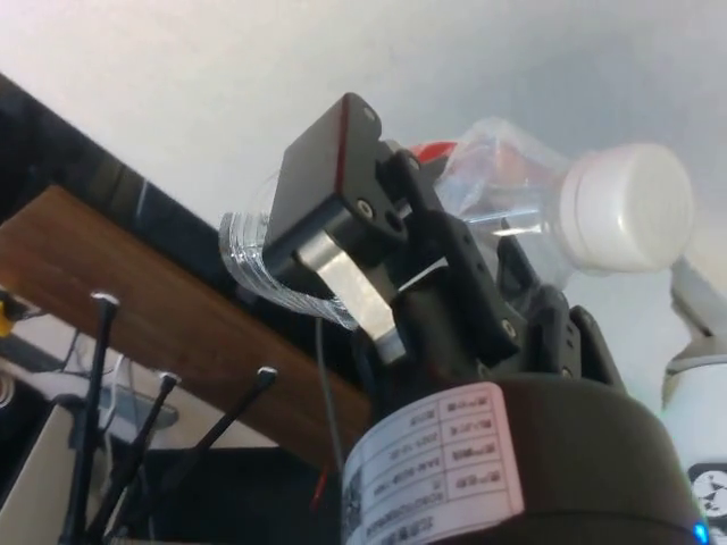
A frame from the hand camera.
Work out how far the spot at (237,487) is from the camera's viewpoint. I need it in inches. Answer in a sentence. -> From the lens, the spot at (237,487) is about 61.9 inches away.
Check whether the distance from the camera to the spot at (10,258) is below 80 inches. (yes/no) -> Yes
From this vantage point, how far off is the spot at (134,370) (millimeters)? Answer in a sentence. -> The z-distance from the camera to the spot at (134,370) is 1304 millimeters.
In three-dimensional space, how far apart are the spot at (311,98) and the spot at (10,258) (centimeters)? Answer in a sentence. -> The 3D distance between the spot at (311,98) and the spot at (10,258) comes to 68.1 centimeters.
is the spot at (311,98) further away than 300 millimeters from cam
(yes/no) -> Yes
